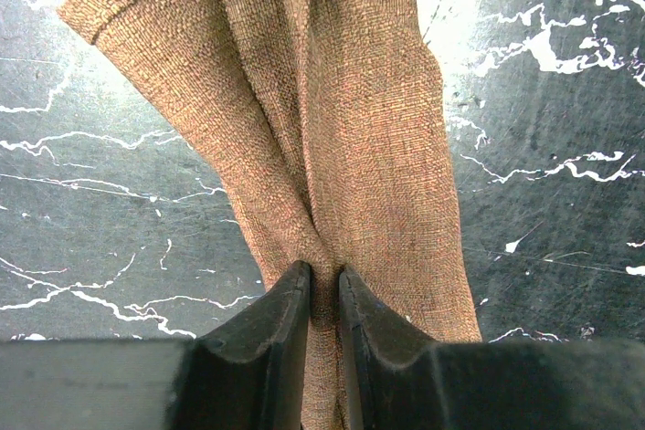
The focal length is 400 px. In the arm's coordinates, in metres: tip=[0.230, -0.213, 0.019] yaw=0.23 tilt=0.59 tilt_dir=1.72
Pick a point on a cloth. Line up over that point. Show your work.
Cloth: at (291, 84)
Spot straight below the gripper: (322, 269)
Gap right in the picture ≈ -0.010 m
Gap up in the picture ≈ 0.066 m
Picture right, in the arm's axes = (cos(yaw), sin(yaw)) = (cos(0.23), sin(0.23)) = (0.974, 0.228)
Picture up, in the arm's axes = (-sin(yaw), cos(yaw)) = (-0.228, 0.974)
Move = gap right · picture right + gap up · picture up = -0.010 · (0.974, 0.228) + 0.066 · (-0.228, 0.974) = (-0.025, 0.062) m
Target = tip + move = (0.230, -0.213) + (-0.025, 0.062) = (0.205, -0.151) m
Length of the move = √((-0.025)² + 0.062²) = 0.067 m
Already lined up (within 0.02 m)? 0.067 ≥ 0.02, so no
